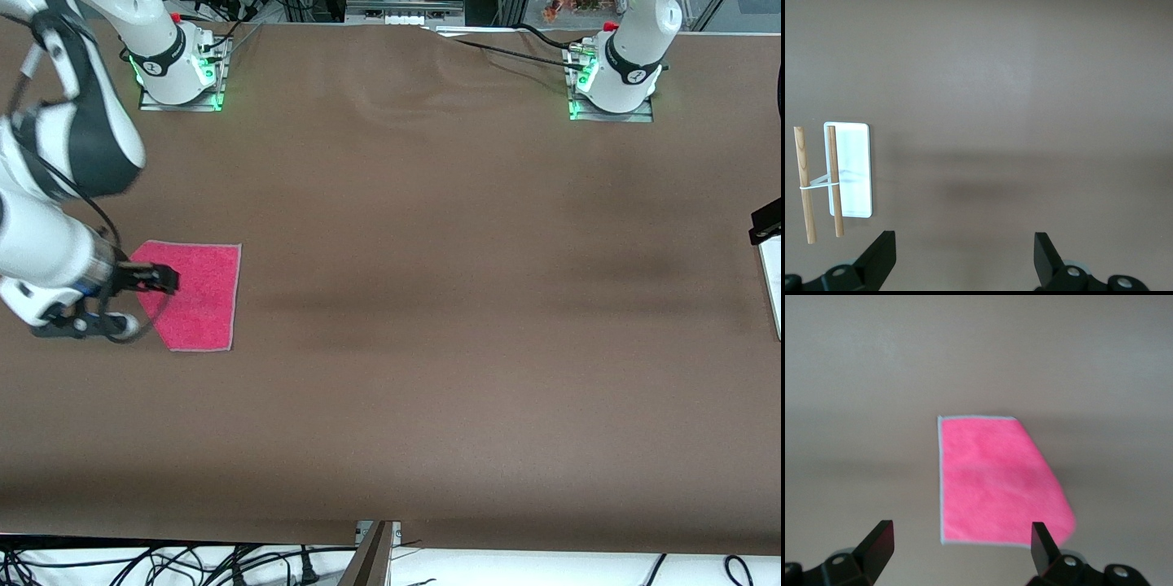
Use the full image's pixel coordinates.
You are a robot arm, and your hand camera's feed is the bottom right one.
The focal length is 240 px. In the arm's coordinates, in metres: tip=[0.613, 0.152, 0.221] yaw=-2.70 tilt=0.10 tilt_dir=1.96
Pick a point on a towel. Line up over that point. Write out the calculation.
Towel: pixel (994, 480)
Going straight down, the gripper lands at: (973, 448)
Gap right in the image ≈ 0.034 m
Gap up in the image ≈ -0.055 m
Image right, in the arm's axes = (cos(yaw), sin(yaw)) = (cos(-2.70), sin(-2.70)) = (-0.904, -0.427)
Image up, in the arm's axes = (-sin(yaw), cos(yaw)) = (0.427, -0.904)
Move = gap right · image right + gap up · image up = 0.034 · (-0.904, -0.427) + (-0.055) · (0.427, -0.904) = (-0.054, 0.035) m
Target = tip + move = (0.613, 0.152) + (-0.054, 0.035) = (0.559, 0.187) m
Distance to move = √((-0.054)² + 0.035²) = 0.064 m
Lined up before moving (within 0.02 m)? 0.064 ≥ 0.02, so no
